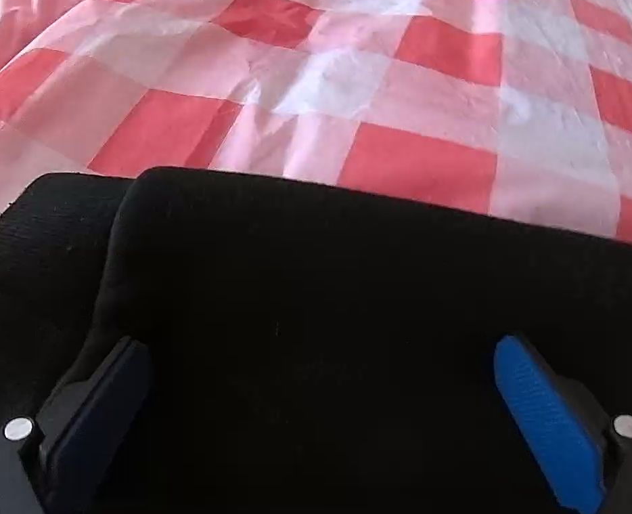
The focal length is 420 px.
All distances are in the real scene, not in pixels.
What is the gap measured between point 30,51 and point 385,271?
24.1cm

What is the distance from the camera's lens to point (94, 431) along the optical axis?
7.6 cm

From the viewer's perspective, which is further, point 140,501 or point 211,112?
point 211,112

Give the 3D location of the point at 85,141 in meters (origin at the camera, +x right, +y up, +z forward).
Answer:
(-0.108, 0.051, 0.168)

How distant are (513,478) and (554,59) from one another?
0.705 feet

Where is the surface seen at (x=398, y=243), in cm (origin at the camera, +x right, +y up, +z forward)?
(2.1, 0.3, 10.5)

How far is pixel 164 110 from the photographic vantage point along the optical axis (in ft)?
0.579

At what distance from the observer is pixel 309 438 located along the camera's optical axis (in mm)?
99

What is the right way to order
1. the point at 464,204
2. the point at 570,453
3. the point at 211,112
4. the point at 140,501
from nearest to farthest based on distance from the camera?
1. the point at 570,453
2. the point at 140,501
3. the point at 464,204
4. the point at 211,112

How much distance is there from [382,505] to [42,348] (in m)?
0.102

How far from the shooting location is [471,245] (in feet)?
0.347

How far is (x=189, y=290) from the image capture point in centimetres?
10.3

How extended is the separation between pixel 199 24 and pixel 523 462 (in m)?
0.254

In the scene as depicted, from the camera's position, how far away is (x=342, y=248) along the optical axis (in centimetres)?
10.4

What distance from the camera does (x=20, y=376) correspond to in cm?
9.7

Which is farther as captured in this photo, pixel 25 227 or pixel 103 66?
pixel 103 66

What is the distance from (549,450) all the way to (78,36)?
278 millimetres

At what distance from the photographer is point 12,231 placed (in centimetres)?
10.9

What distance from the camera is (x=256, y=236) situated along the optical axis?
10.4cm

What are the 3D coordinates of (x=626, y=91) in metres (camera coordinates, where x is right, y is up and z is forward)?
(0.181, 0.092, 0.179)

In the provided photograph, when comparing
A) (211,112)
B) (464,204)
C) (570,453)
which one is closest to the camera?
(570,453)

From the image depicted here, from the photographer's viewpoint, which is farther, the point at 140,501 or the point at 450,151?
the point at 450,151

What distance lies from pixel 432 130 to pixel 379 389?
109mm
